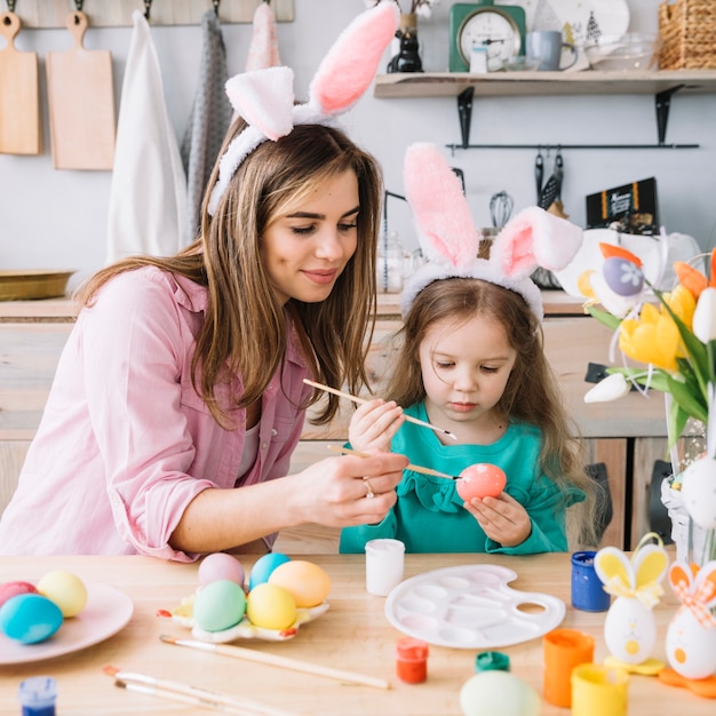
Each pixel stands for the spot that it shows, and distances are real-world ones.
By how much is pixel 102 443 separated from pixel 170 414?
107 millimetres

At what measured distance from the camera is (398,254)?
107 inches

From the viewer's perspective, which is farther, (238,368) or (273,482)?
(238,368)

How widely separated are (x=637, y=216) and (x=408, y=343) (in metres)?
1.38

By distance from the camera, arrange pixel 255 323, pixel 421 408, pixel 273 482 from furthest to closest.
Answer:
pixel 421 408 → pixel 255 323 → pixel 273 482

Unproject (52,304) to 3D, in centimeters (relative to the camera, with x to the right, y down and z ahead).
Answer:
(-90, -16, 247)

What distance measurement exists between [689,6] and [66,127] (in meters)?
2.05

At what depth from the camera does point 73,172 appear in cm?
295

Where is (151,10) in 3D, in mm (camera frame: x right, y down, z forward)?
(-701, -1178, 2844)

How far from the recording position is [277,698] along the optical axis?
80cm

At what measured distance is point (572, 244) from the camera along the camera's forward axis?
1214 millimetres

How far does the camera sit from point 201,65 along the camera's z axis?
2766 mm

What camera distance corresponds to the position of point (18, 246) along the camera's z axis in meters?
2.99

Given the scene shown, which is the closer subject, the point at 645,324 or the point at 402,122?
the point at 645,324

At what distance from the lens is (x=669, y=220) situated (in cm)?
295

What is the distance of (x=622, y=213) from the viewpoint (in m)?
2.76

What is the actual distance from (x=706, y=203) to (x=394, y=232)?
111cm

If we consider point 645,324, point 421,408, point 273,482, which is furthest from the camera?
point 421,408

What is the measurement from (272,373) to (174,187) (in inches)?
61.7

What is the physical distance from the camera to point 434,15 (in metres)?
2.83

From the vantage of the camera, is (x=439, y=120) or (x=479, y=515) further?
(x=439, y=120)

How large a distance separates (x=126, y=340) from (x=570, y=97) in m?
2.15

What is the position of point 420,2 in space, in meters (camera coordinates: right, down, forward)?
(0.20, -1.15, 2.72)
